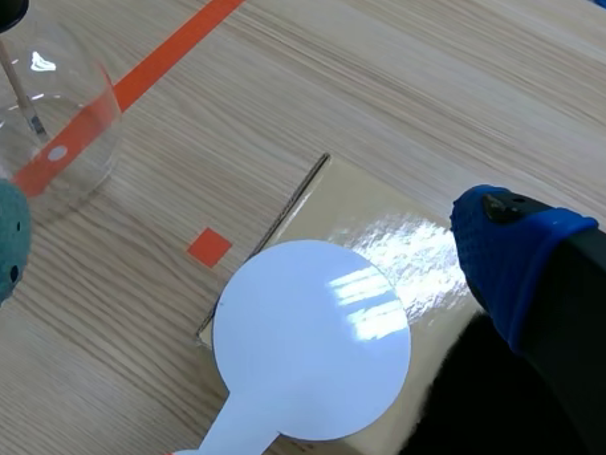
In this image, is point (313, 449) over 300 mm away from the camera? True or false? Answer: false
When you look at this picture and think about how far things are from the camera, which would you say is nearer, point (88, 397) or the black cloth located at (480, 445)? Answer: the black cloth located at (480, 445)
camera to the white disc paddle located at (310, 340) distance pls Answer: approx. 185 mm
Between point (19, 29) and point (491, 104), what's closest to the camera? Answer: point (19, 29)
Looking at this photo, what's the depth of point (116, 349)? Answer: approx. 277 mm
Estimate the camera's range to point (313, 153). Answer: approx. 348 mm
